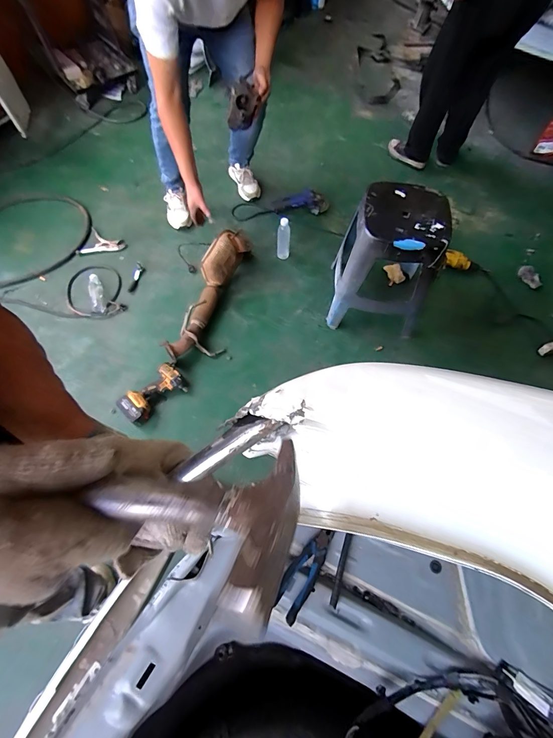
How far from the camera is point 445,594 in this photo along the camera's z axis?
0.646 meters

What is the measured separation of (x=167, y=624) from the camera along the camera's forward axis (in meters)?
0.438

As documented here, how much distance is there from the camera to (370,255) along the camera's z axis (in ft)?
3.784

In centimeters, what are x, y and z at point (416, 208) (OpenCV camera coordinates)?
(48.0, -55.1, 116.6)

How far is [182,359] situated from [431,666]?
120.9 cm

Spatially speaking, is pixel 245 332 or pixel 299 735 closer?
pixel 299 735

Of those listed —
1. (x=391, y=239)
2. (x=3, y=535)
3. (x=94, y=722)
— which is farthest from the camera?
(x=391, y=239)

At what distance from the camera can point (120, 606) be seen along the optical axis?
63.7 cm

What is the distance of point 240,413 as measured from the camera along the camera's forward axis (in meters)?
0.260

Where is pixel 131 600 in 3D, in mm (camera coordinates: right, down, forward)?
(-272, 435, 641)

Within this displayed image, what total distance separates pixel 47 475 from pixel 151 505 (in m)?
0.056

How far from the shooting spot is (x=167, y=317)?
1.488 meters

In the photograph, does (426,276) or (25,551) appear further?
(426,276)

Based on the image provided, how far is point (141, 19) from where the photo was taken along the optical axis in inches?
43.03

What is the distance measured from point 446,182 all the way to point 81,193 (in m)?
2.082

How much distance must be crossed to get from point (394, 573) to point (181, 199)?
5.922ft

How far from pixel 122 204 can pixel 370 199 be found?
55.87 inches

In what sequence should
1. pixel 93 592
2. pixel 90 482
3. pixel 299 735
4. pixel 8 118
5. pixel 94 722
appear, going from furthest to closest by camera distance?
pixel 8 118 > pixel 93 592 > pixel 299 735 > pixel 94 722 > pixel 90 482

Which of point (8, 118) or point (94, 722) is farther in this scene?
point (8, 118)

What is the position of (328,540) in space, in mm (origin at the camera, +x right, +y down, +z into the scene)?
(103, 339, 673)

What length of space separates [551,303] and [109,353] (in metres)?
2.016

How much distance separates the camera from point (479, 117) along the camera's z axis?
2.114 metres

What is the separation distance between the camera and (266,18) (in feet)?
4.561
